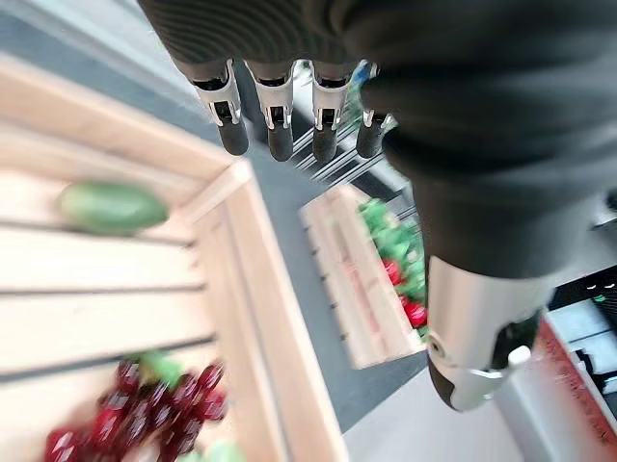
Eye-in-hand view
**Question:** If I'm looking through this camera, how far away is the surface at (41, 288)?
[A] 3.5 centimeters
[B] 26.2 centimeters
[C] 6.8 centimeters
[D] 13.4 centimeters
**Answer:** [B] 26.2 centimeters

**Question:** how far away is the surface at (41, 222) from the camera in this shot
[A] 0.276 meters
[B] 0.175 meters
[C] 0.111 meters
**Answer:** [A] 0.276 meters

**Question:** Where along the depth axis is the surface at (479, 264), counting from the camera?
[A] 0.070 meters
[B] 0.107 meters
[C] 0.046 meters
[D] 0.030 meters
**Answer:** [A] 0.070 meters

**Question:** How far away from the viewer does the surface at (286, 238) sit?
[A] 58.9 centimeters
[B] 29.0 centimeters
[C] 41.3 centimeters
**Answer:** [A] 58.9 centimeters

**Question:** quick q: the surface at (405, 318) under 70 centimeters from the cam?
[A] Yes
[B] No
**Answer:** [A] Yes

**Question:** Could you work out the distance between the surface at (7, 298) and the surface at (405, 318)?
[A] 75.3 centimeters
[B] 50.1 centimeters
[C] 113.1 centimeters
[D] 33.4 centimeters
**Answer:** [B] 50.1 centimeters

